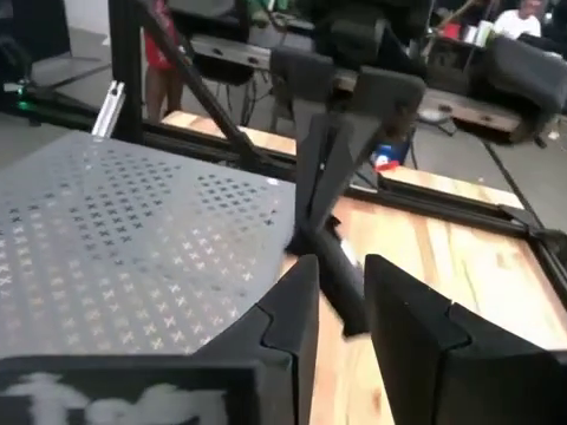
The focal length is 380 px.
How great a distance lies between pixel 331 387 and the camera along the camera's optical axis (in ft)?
1.228

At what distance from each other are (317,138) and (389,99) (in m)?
0.038

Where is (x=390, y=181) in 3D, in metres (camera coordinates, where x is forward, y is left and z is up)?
(0.714, -0.202, 0.059)

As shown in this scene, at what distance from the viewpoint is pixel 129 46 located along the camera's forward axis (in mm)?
614

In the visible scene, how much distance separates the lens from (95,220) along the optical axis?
284 millimetres

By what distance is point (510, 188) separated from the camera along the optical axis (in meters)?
2.976

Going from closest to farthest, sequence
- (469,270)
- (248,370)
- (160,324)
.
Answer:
(248,370) < (160,324) < (469,270)

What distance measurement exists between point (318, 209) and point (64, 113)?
73.8 centimetres

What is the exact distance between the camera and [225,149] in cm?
72.1

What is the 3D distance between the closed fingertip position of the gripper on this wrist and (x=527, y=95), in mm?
127

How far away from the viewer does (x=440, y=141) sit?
11.414 ft

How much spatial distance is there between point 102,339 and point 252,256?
0.106 metres

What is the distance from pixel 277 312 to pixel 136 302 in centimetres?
17.9

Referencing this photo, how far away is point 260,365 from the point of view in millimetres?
36

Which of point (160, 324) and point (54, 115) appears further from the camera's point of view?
point (54, 115)

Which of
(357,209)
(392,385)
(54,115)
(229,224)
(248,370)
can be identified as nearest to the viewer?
(248,370)

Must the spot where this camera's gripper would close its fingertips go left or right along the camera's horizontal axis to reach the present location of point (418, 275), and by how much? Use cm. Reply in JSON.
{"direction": "right", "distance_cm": 17.3}

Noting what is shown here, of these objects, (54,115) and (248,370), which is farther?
(54,115)

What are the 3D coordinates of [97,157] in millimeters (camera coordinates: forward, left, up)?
(355, 165, 49)

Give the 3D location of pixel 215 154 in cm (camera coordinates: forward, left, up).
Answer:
(70.3, 12.0, 10.5)

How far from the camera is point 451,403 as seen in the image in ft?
0.183

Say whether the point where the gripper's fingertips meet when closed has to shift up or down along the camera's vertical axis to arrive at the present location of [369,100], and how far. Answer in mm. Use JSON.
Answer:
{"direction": "up", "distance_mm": 69}

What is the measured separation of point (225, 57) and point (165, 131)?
572mm

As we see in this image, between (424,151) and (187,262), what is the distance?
10.945ft

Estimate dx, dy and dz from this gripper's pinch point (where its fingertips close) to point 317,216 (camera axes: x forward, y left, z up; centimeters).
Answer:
(6.9, 0.4, 1.6)

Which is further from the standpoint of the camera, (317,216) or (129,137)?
(129,137)

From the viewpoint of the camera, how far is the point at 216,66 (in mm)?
205
